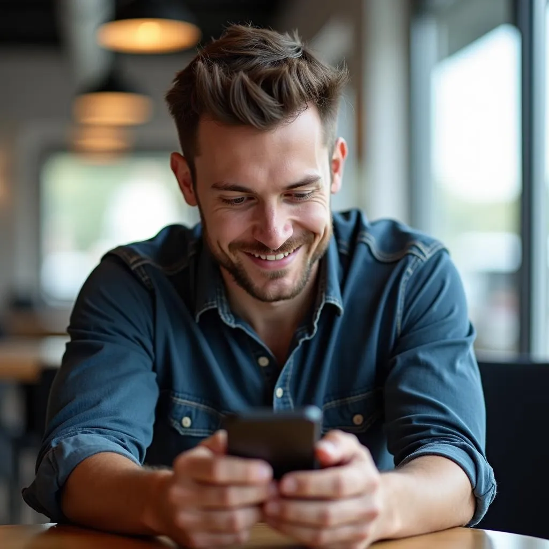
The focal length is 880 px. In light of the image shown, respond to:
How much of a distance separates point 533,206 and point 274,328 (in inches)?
92.7

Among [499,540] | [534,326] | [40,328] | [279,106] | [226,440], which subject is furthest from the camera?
[40,328]

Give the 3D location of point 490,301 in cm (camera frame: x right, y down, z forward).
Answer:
(105, 13, 430)

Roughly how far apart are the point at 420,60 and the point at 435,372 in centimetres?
418

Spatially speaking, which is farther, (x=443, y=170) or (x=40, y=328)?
(x=40, y=328)

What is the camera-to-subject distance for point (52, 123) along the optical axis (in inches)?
401

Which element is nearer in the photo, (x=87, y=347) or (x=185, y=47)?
(x=87, y=347)

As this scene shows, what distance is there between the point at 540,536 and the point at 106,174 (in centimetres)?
947

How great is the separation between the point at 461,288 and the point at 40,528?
2.83 feet

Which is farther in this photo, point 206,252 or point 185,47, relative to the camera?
point 185,47

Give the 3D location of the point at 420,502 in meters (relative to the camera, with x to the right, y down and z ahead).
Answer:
(0.19, 0.30, 1.17)

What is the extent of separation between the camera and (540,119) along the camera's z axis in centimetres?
367

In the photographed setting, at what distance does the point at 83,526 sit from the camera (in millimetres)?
1260

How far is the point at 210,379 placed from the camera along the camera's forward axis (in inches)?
63.8

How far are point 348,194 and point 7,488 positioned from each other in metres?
3.69

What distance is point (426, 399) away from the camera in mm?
1420

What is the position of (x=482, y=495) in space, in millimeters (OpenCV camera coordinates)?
(307, 326, 1308)

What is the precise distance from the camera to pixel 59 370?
5.10 feet

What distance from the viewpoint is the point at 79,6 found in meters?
6.63

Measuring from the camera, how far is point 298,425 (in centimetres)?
94

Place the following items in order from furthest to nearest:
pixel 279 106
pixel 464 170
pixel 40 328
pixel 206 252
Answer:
1. pixel 40 328
2. pixel 464 170
3. pixel 206 252
4. pixel 279 106

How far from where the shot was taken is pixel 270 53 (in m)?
1.54

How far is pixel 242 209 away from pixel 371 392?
1.37ft
